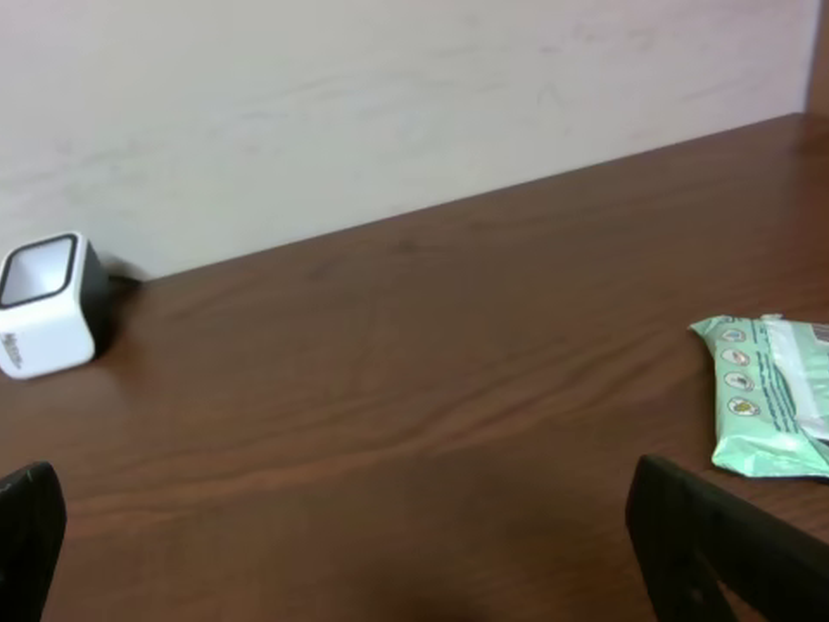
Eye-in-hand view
Q1. Before grasping the green packet, does the gripper need to go left? True or false?
A1. false

Q2. How far does the hand need to go straight ahead to be even with the green packet? A rough figure will do.
A2. 16 cm

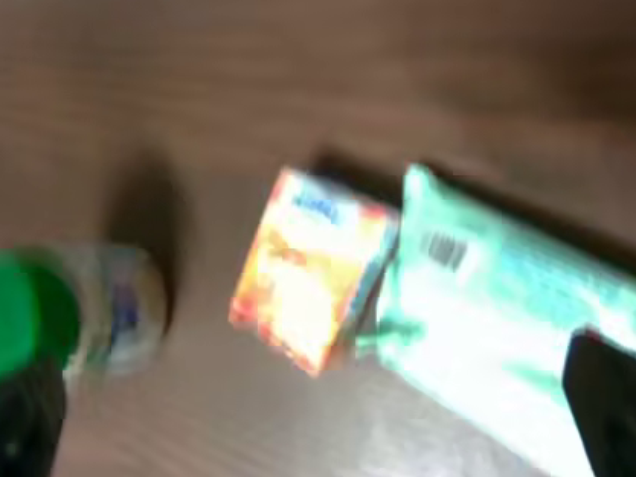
Q3. Before grasping the green packet, does the gripper need to go left? True or false?
A3. false

Q4. How far does the hand need to go straight ahead to be even with the green packet? A rough figure will do.
A4. 8 cm

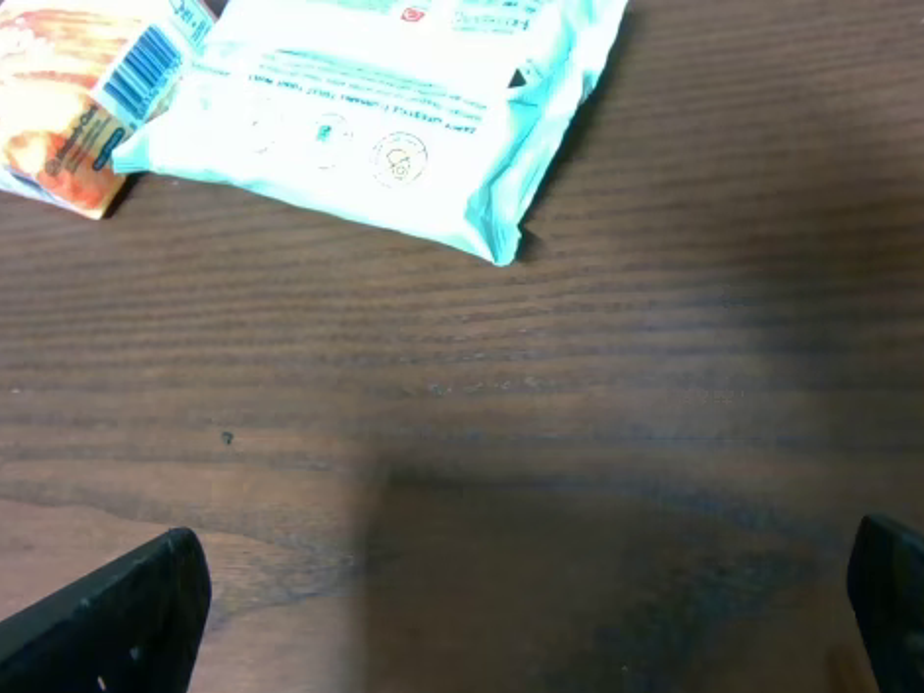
Q5. Before grasping the bag at pixel (371, 108), does the gripper need to go left? True or false?
A5. true

Q6. How far does the hand need to go straight ahead to be even with the bag at pixel (371, 108)? A rough figure will do.
A6. 8 cm

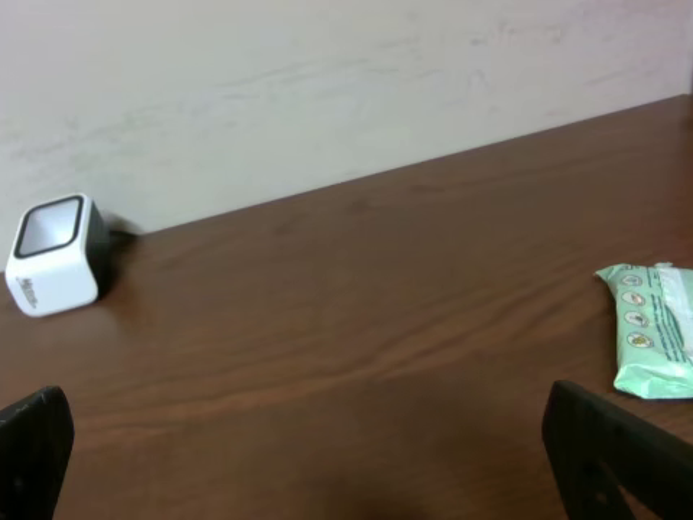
Q7. Before grasping the green packet, does the gripper need to go left? True or false?
A7. false

Q8. How far does the hand need to go straight ahead to be even with the green packet? A rough figure will do.
A8. 16 cm

